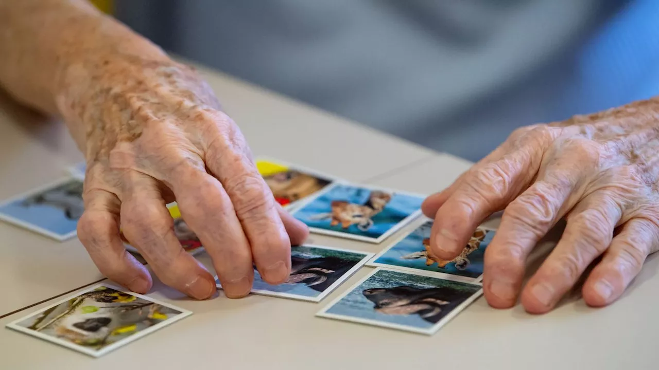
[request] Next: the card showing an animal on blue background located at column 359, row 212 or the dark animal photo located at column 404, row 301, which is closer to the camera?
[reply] the dark animal photo
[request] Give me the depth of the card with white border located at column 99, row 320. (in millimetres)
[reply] about 371 millimetres
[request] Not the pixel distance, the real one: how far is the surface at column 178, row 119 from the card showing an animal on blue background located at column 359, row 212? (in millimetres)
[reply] about 100 millimetres
